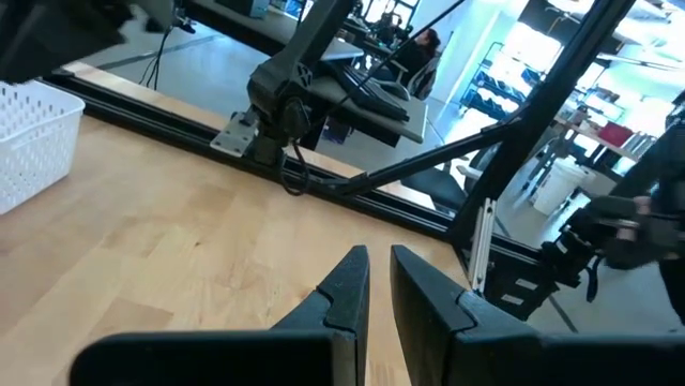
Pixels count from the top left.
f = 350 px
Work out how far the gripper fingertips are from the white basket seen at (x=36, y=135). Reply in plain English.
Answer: From the fingertips, the distance to the white basket seen at (x=36, y=135) comes to 35.3 cm.
